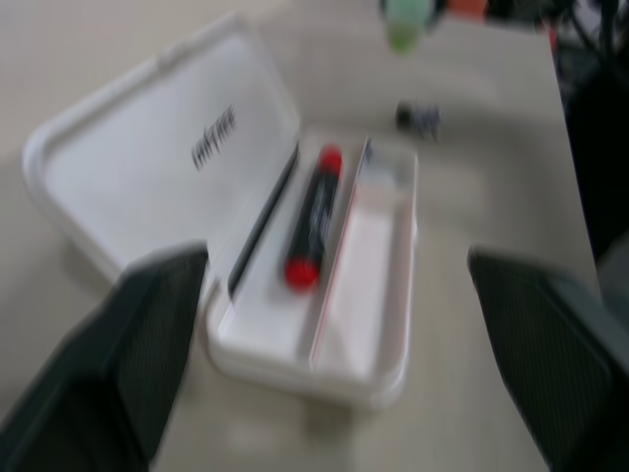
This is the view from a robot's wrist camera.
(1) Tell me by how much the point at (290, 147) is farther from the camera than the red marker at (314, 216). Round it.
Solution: 2 inches
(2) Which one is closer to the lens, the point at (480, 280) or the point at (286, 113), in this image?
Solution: The point at (480, 280)
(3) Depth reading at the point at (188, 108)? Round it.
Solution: 8 inches
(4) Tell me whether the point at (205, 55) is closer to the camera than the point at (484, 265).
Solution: No
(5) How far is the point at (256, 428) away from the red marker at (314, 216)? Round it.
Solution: 4 inches
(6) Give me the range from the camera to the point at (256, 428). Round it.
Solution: 6 inches
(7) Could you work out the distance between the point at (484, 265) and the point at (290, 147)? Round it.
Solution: 8 inches
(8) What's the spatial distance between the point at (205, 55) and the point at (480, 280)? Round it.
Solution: 7 inches
